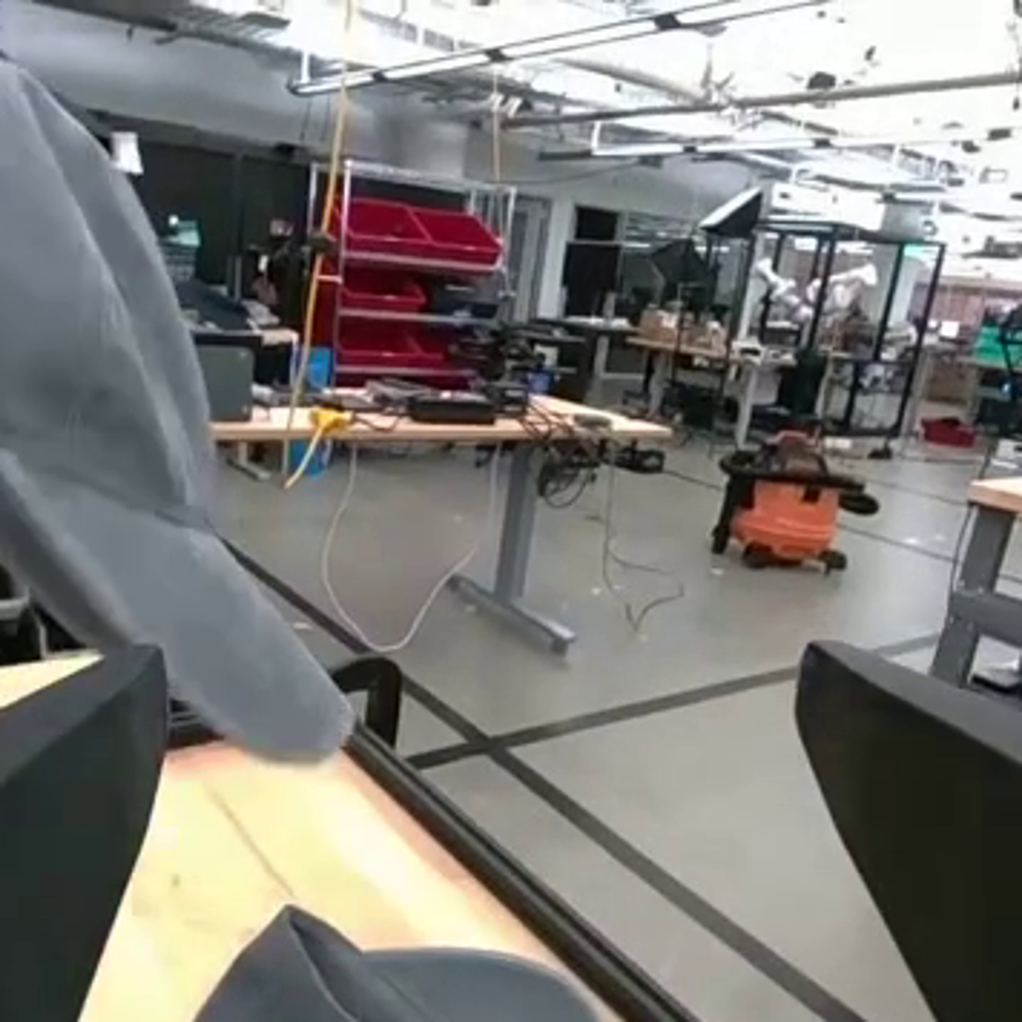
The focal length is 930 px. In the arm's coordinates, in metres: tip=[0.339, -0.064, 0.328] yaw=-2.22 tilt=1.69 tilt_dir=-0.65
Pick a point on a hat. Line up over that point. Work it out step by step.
Hat: pixel (305, 986)
Where the gripper would land: below the image
Gap right in the image ≈ -0.033 m
Gap up in the image ≈ 0.268 m
Image right, in the arm's axes = (cos(yaw), sin(yaw)) = (cos(-2.22), sin(-2.22)) = (-0.605, -0.797)
Image up, in the arm's axes = (-sin(yaw), cos(yaw)) = (0.797, -0.605)
Move = gap right × image right + gap up × image up = -0.033 × (-0.605, -0.797) + 0.268 × (0.797, -0.605) = (0.234, -0.136) m
Goal = tip + move = (0.339, -0.064) + (0.234, -0.136) = (0.573, -0.200) m
Distance to move = √(0.234² + (-0.136)²) = 0.271 m
Already lined up (within 0.02 m)? 0.271 ≥ 0.02, so no
